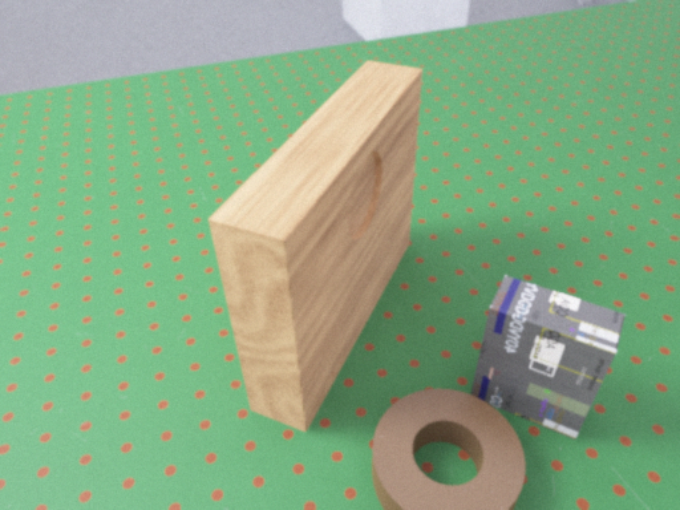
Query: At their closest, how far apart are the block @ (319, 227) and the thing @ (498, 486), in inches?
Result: 1.4
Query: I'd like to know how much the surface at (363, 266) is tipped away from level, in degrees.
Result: 90
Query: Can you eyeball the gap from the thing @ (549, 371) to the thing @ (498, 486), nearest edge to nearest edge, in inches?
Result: 0.5
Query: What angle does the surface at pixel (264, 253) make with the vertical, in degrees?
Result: 0
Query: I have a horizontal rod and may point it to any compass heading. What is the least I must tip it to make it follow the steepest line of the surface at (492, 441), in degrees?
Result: 0
